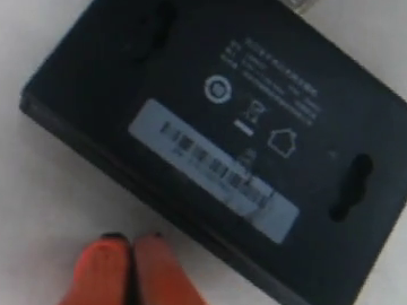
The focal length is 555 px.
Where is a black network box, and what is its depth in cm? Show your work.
Pixel: (229, 111)
Opposite edges: (88, 6), (387, 238)
Size in pixels = sqrt((387 - 88)^2 + (238 - 6)^2) = 378 px
Actual size: about 8.2 cm
Depth = focal length * actual size / size in pixels = 555 * 8.2 / 378 = 12.0 cm
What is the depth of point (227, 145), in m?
0.119
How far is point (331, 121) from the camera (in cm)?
12.4
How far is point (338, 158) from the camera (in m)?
0.123
